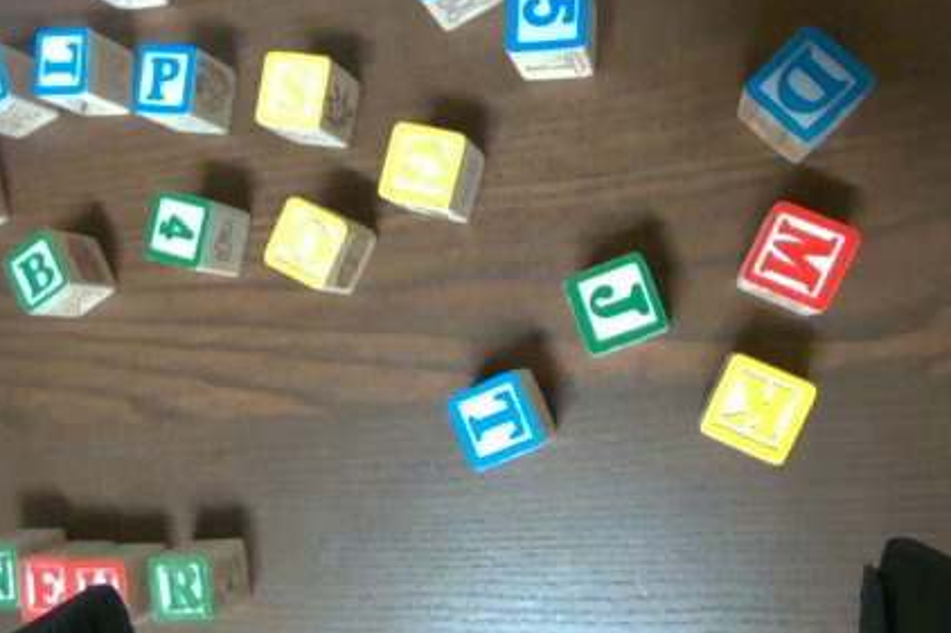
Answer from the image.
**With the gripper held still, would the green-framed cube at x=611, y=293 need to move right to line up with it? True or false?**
False.

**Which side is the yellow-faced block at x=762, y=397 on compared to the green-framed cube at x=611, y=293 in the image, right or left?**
Right.

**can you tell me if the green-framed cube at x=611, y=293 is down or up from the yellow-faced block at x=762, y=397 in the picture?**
Up.

